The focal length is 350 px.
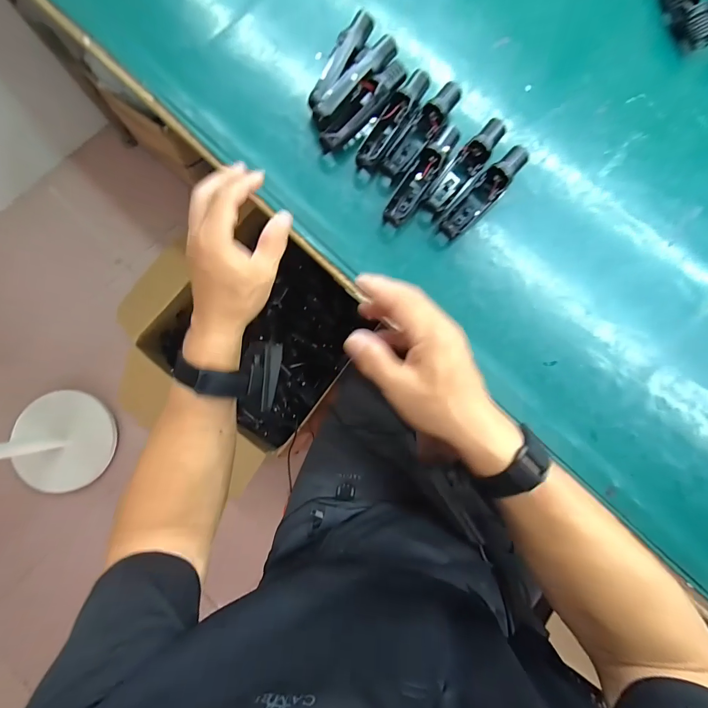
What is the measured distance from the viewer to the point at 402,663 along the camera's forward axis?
0.25 m

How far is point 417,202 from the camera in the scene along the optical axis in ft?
1.25

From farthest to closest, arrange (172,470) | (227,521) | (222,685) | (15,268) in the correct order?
1. (15,268)
2. (227,521)
3. (172,470)
4. (222,685)

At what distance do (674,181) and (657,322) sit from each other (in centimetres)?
17.1

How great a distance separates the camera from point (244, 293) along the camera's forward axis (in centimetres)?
31.3

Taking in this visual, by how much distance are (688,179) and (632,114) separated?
3.96 inches

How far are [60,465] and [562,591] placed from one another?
1274mm

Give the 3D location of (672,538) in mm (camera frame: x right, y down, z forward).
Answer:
(316, 184, 352)

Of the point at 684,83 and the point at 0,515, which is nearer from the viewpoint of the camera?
the point at 684,83

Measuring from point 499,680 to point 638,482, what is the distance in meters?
0.24

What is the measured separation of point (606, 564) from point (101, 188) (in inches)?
64.72

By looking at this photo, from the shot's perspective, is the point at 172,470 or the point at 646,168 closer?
the point at 172,470

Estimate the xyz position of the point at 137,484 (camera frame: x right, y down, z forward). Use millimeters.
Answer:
(-194, 117, 319)

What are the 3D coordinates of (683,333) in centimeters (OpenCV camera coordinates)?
(35.3, -2.2, 37.9)

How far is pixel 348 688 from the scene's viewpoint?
0.730 feet

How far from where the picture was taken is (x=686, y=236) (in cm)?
39.1

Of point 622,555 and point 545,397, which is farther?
point 545,397

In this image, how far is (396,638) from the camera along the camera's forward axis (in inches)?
10.65

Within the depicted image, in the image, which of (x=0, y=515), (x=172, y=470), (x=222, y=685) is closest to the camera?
(x=222, y=685)

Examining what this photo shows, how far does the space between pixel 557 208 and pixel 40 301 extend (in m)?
1.60

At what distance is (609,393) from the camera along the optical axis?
0.37 meters

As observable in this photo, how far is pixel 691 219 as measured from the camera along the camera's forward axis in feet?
1.30

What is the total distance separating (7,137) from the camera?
1.06m
